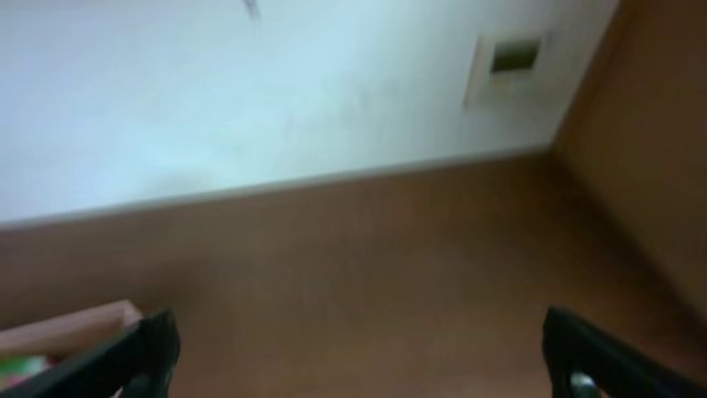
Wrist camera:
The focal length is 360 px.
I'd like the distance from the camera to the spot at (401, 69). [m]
Approximately 0.594 metres
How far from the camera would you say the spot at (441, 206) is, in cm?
Approximately 67.0 centimetres
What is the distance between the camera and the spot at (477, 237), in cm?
Approximately 62.0 centimetres
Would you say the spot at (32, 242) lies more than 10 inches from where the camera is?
Yes
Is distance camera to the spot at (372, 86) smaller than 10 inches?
No
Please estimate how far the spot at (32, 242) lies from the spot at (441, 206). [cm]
Approximately 73.6 centimetres
